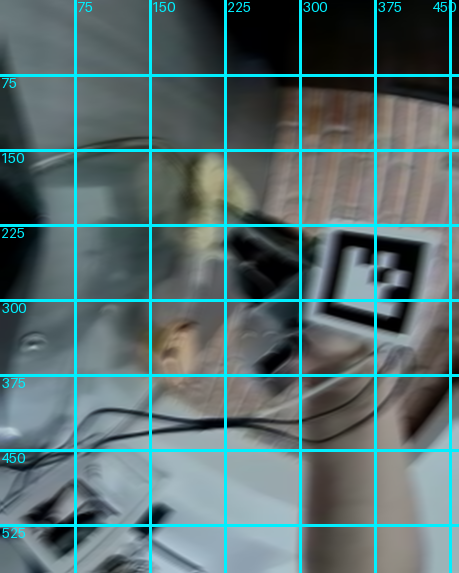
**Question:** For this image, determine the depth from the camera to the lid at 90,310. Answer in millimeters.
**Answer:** about 168 millimetres

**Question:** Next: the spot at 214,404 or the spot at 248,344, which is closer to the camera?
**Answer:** the spot at 248,344

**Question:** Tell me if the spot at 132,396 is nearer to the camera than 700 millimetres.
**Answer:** yes

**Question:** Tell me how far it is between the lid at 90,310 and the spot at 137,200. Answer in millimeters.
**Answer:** about 93 millimetres

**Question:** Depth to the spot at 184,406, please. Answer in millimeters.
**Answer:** about 1046 millimetres

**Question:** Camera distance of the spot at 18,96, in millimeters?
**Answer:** about 60 millimetres

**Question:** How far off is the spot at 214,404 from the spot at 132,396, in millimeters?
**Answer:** about 764 millimetres

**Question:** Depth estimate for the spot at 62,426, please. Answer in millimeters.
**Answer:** about 186 millimetres

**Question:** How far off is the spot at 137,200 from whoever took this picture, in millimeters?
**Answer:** about 171 millimetres

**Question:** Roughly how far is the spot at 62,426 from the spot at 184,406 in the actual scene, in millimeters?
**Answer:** about 941 millimetres

